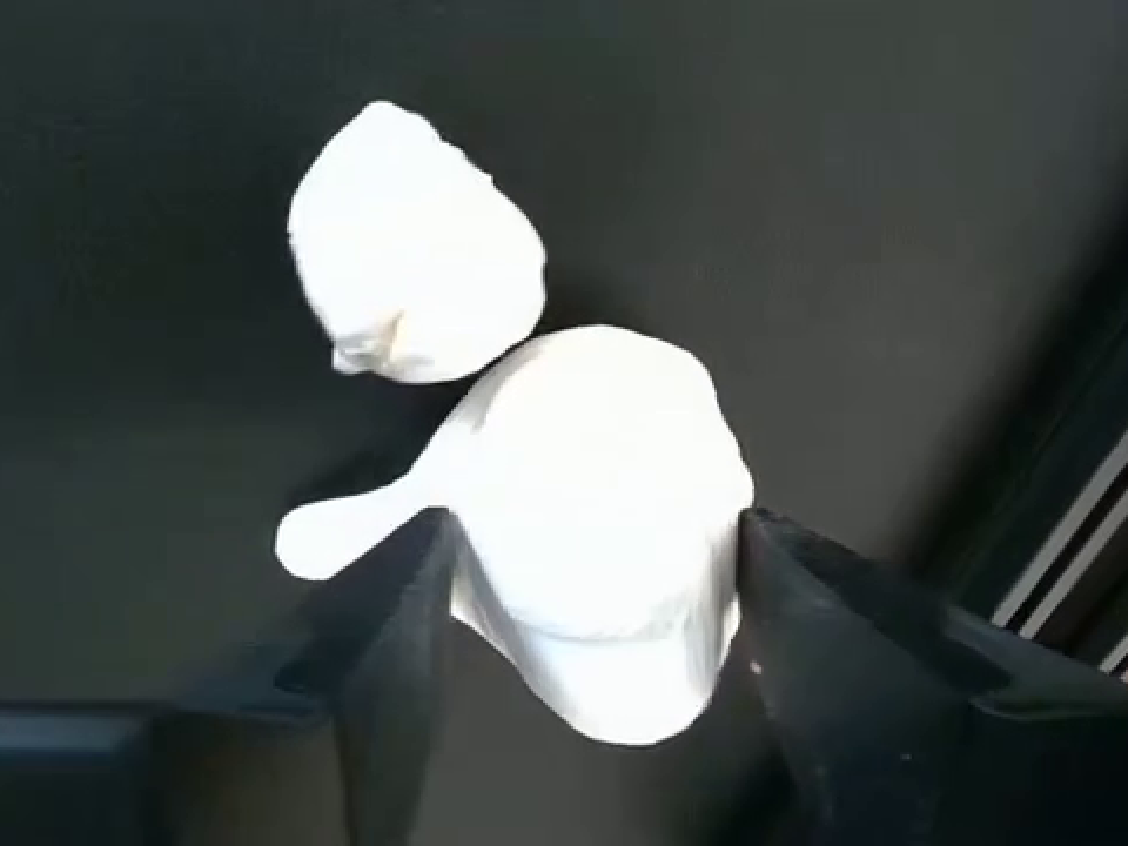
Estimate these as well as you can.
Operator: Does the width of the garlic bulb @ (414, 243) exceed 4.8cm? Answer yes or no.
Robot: No
